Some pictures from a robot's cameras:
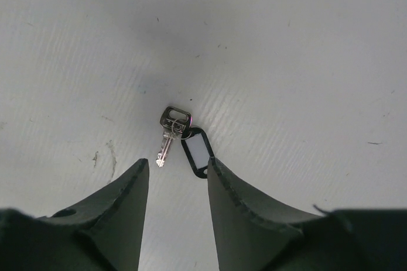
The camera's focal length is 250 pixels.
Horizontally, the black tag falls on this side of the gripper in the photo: right
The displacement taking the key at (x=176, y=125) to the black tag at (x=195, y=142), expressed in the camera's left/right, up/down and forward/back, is 0.6 in right, 0.5 in down and 0.2 in forward.
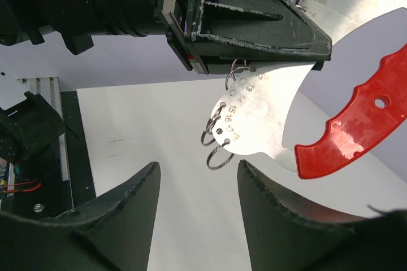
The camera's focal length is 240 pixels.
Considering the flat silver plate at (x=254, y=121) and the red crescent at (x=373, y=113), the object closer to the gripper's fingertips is the flat silver plate.
